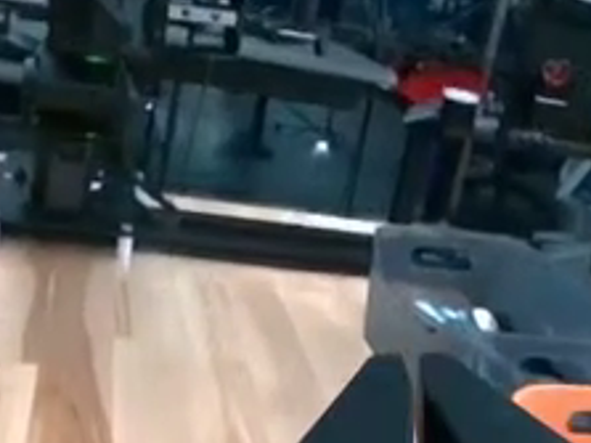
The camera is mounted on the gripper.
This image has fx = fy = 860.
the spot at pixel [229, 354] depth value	58.6 cm.
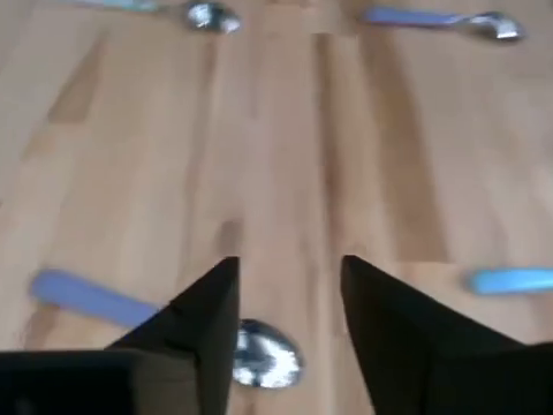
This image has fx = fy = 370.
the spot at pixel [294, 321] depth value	22.6 cm.
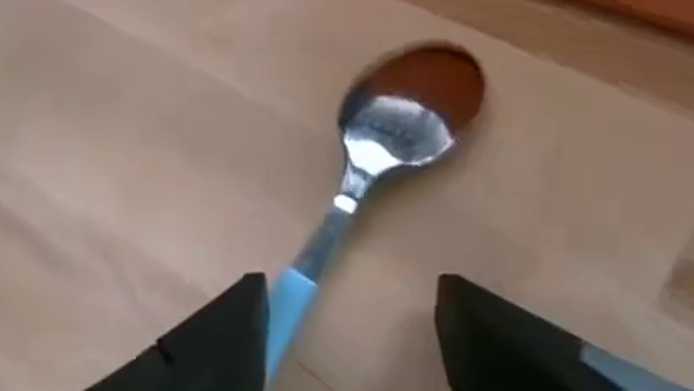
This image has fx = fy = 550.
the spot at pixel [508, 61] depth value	12.5 cm.
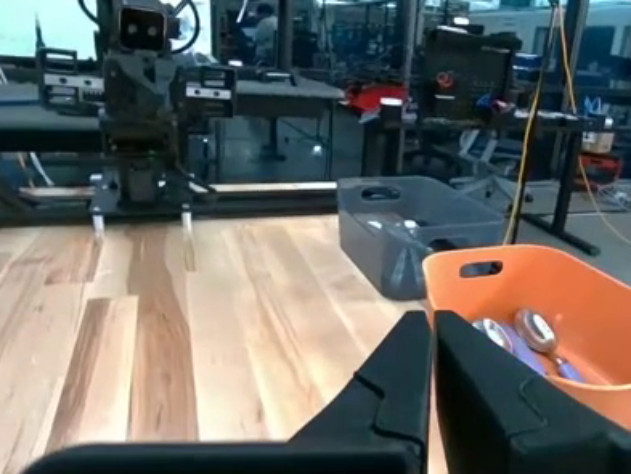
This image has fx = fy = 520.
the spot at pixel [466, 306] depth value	45.4 cm.
